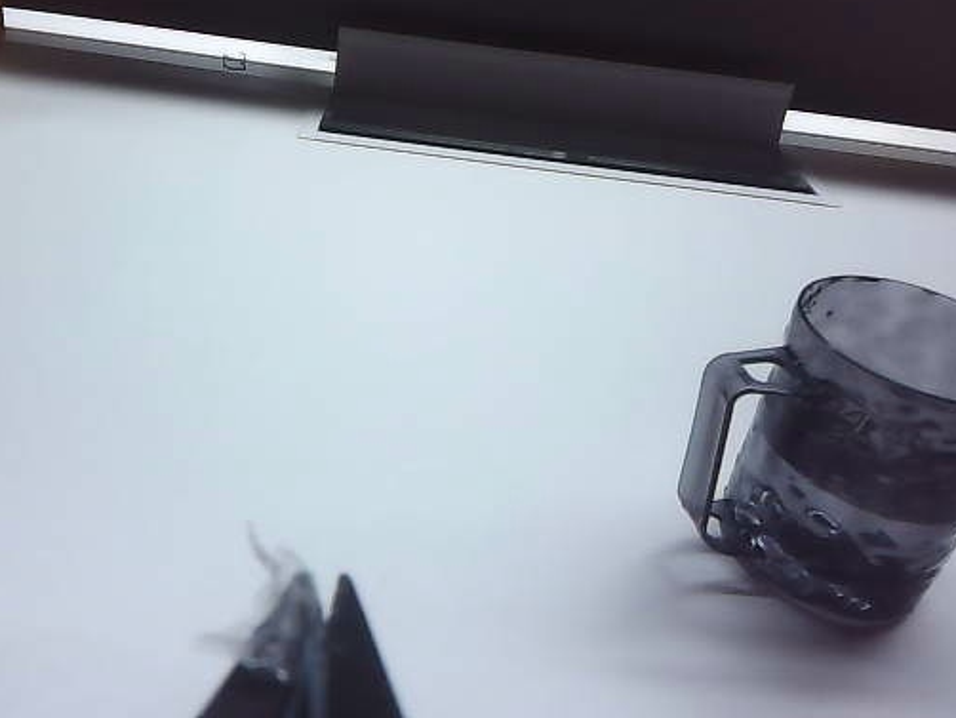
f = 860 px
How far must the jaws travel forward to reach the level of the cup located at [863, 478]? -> 14.0 centimetres.
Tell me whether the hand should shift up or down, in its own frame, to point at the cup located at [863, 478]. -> Down.
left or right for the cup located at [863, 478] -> Right.
